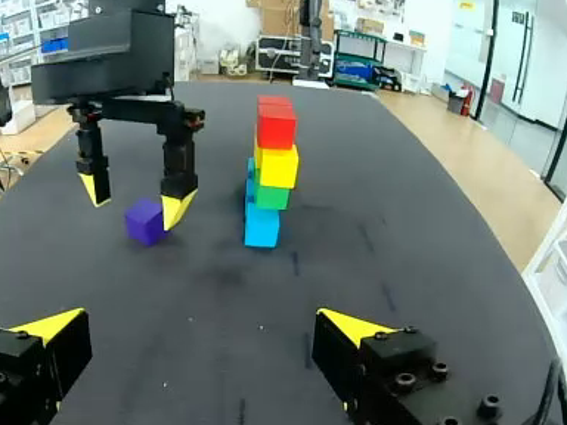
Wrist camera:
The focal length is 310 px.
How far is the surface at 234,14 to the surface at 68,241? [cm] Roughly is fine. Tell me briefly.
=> 433 cm
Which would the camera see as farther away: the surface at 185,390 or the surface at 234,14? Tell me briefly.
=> The surface at 234,14 is more distant.
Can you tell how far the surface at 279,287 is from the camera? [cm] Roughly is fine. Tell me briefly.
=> The surface at 279,287 sits about 26 cm away.
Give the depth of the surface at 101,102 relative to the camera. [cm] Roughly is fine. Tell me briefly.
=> Estimated at 21 cm.
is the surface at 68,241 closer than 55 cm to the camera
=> Yes.
